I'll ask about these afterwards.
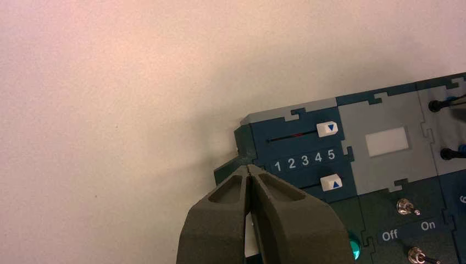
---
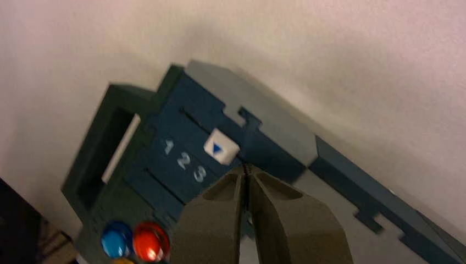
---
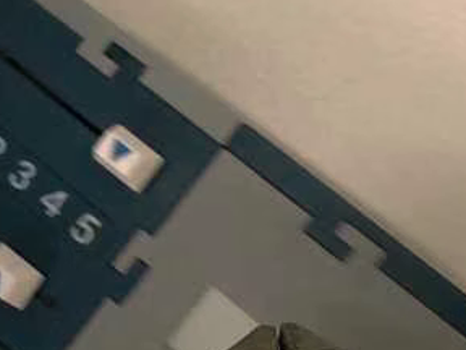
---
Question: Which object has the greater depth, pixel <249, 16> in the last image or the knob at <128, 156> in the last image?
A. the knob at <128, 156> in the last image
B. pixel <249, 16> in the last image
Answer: B. pixel <249, 16> in the last image

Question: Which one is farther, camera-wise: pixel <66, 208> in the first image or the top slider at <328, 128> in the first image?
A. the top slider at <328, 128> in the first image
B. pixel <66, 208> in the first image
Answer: B. pixel <66, 208> in the first image

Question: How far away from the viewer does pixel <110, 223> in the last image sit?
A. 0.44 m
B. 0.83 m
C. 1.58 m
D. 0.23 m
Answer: D. 0.23 m

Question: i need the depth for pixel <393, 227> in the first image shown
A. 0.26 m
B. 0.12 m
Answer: A. 0.26 m

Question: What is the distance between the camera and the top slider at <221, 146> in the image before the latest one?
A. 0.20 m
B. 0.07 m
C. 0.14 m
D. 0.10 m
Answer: C. 0.14 m

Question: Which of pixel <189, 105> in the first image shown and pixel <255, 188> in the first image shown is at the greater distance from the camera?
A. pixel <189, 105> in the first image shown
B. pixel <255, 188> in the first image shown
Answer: A. pixel <189, 105> in the first image shown

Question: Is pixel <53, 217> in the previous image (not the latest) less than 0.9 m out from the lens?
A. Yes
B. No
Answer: A. Yes

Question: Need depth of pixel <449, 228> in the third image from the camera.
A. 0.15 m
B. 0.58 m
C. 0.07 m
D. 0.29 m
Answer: D. 0.29 m

